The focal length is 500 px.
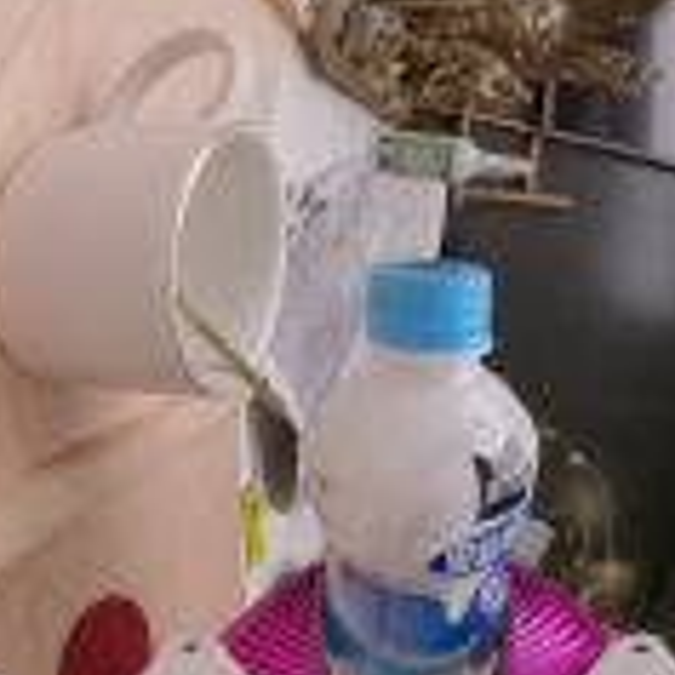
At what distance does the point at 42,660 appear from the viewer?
14.6 centimetres

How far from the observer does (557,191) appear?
215.1 centimetres

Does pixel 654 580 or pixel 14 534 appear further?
pixel 654 580

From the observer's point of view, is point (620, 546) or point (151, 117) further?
point (620, 546)

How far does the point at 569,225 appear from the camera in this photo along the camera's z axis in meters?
2.17

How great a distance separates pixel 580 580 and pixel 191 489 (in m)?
3.12

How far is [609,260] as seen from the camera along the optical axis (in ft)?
7.10

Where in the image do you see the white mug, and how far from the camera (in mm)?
(134,225), 113 mm

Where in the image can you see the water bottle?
(414, 511)

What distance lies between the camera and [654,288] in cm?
213.7

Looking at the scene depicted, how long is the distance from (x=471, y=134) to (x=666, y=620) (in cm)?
329.9

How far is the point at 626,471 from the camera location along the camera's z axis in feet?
7.77

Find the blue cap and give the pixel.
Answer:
(437, 306)

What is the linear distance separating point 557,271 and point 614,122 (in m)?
0.81

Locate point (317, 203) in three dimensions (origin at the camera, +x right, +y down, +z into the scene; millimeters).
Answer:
(-21, -124, 452)

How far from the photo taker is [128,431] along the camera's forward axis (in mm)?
210

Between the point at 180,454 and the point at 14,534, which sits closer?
the point at 14,534

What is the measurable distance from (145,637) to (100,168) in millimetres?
245

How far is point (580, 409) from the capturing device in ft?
7.70

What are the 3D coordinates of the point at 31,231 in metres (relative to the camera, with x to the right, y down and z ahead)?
(-0.088, -0.031, 0.119)
